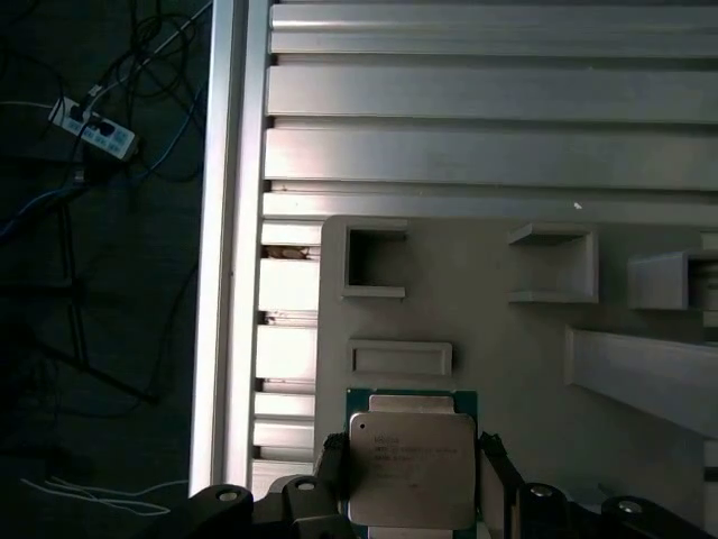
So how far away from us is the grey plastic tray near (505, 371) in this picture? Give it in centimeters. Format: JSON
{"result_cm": 25.1}

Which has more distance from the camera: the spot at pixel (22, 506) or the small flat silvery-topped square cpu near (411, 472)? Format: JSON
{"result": "spot at pixel (22, 506)"}

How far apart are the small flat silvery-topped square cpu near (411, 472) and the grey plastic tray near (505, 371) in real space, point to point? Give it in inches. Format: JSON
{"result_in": 5.0}

